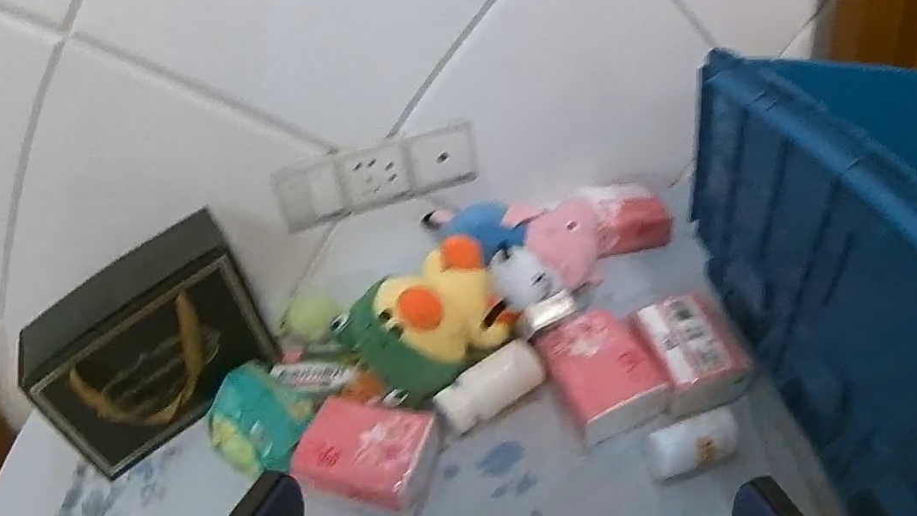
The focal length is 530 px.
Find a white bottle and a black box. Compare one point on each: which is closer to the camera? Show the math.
White bottle: pixel (512, 371), depth: about 50.4 cm
Black box: pixel (129, 360), depth: about 43.2 cm
Compare the depths: 43.2 < 50.4
Closer to the camera: black box
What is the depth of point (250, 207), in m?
0.576
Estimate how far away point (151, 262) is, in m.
0.455
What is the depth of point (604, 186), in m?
0.755
